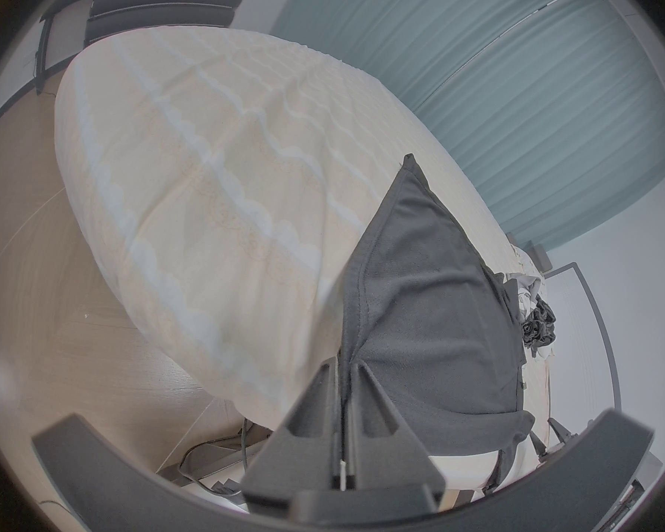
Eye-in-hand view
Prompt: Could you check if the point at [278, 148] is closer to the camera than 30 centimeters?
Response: Yes.

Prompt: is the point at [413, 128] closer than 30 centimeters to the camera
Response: No.

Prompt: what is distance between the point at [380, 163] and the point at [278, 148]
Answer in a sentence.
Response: Going straight from the point at [380, 163] to the point at [278, 148] covers 18.4 centimeters.

